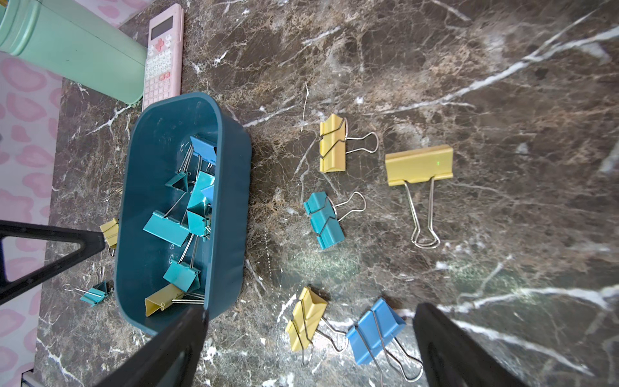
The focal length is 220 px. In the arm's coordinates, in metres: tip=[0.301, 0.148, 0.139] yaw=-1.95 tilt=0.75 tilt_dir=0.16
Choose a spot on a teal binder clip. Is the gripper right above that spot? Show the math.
Teal binder clip: at (181, 274)
Where the gripper would land: (365, 271)
Gap right in the image ≈ -0.235 m
Gap up in the image ≈ -0.020 m
Image right, in the arm's axes = (cos(yaw), sin(yaw)) = (cos(-1.95), sin(-1.95)) = (-0.370, -0.929)
Image up, in the arm's axes = (-sin(yaw), cos(yaw)) = (0.929, -0.370)
Move = gap right × image right + gap up × image up = -0.235 × (-0.370, -0.929) + (-0.020) × (0.929, -0.370) = (0.068, 0.226) m
Target = tip + move = (0.301, 0.148) + (0.068, 0.226) = (0.369, 0.374) m
Distance to move = √(0.068² + 0.226²) = 0.236 m
Lined up (within 0.02 m)? 0.236 ≥ 0.02, so no
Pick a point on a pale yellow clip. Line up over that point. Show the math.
Pale yellow clip: at (160, 300)
Where the gripper would land: (365, 271)
Gap right in the image ≈ -0.228 m
Gap up in the image ≈ -0.041 m
Image right, in the arm's axes = (cos(yaw), sin(yaw)) = (cos(-1.95), sin(-1.95)) = (-0.370, -0.929)
Image up, in the arm's axes = (-sin(yaw), cos(yaw)) = (0.929, -0.370)
Move = gap right × image right + gap up × image up = -0.228 × (-0.370, -0.929) + (-0.041) × (0.929, -0.370) = (0.046, 0.227) m
Target = tip + move = (0.301, 0.148) + (0.046, 0.227) = (0.347, 0.375) m
Distance to move = √(0.046² + 0.227²) = 0.232 m
Already lined up (within 0.02 m)? 0.232 ≥ 0.02, so no
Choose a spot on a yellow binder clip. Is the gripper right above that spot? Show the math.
Yellow binder clip: at (417, 165)
Where the gripper would land: (365, 271)
Gap right in the image ≈ 0.050 m
Gap up in the image ≈ 0.087 m
Image right, in the arm's axes = (cos(yaw), sin(yaw)) = (cos(-1.95), sin(-1.95)) = (-0.370, -0.929)
Image up, in the arm's axes = (-sin(yaw), cos(yaw)) = (0.929, -0.370)
Move = gap right × image right + gap up × image up = 0.050 × (-0.370, -0.929) + 0.087 × (0.929, -0.370) = (0.062, -0.079) m
Target = tip + move = (0.301, 0.148) + (0.062, -0.079) = (0.363, 0.069) m
Distance to move = √(0.062² + (-0.079)²) = 0.100 m
Lined up (within 0.02 m)? 0.100 ≥ 0.02, so no
